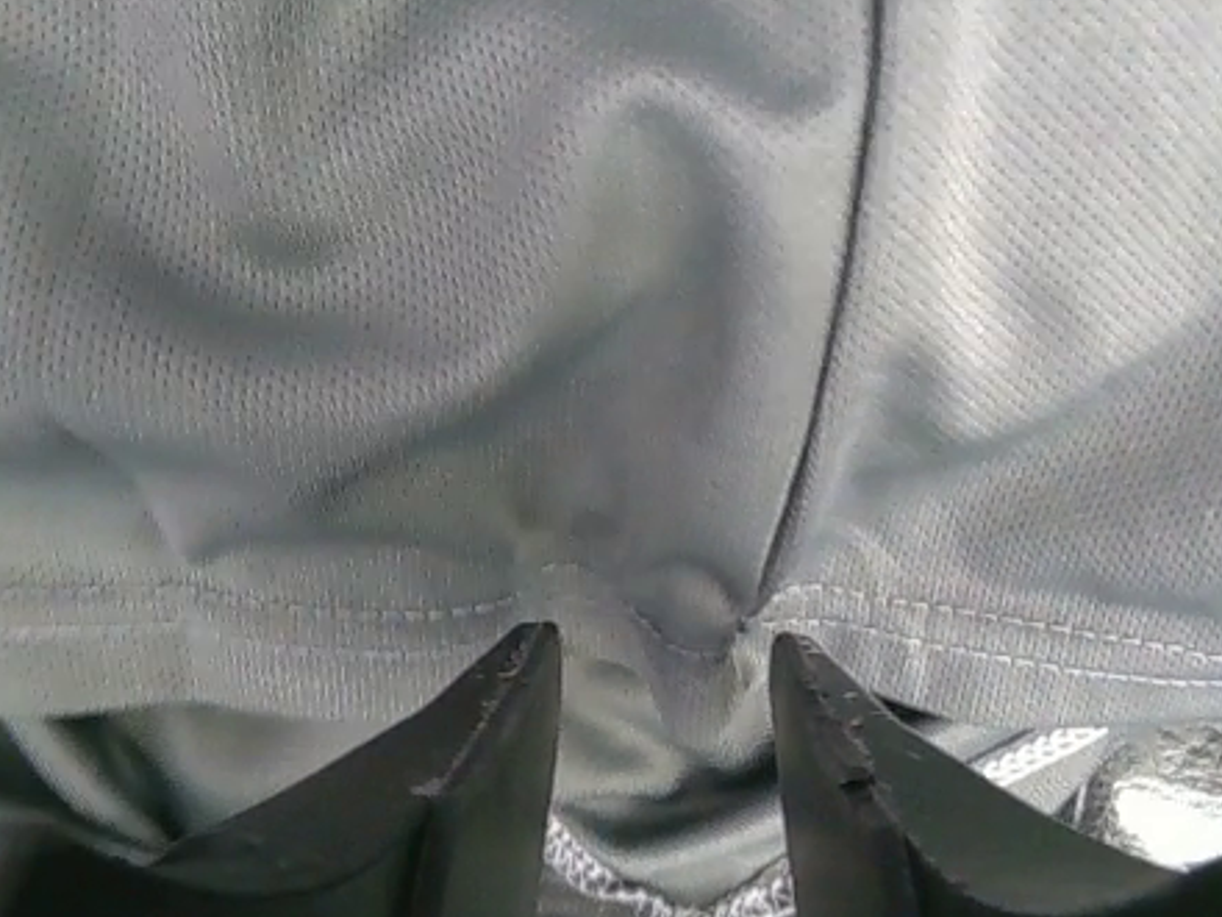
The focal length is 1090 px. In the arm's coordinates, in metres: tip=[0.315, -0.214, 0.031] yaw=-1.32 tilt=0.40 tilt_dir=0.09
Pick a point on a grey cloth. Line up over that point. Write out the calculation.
Grey cloth: pixel (998, 268)
Spot straight below the gripper: (657, 588)
Error right in the image ≈ 0.044 m
Error up in the image ≈ 0.051 m
Image right, in the arm's axes = (cos(yaw), sin(yaw)) = (cos(-1.32), sin(-1.32)) = (0.248, -0.969)
Image up, in the arm's axes = (-sin(yaw), cos(yaw)) = (0.969, 0.248)
Move = error right * image right + error up * image up = 0.044 * (0.248, -0.969) + 0.051 * (0.969, 0.248) = (0.060, -0.030) m
Goal = tip + move = (0.315, -0.214) + (0.060, -0.030) = (0.375, -0.244) m
Length of the move = sqrt(0.060^2 + (-0.030)^2) = 0.067 m
Lined up before moving (within 0.02 m)? 0.067 >= 0.02, so no
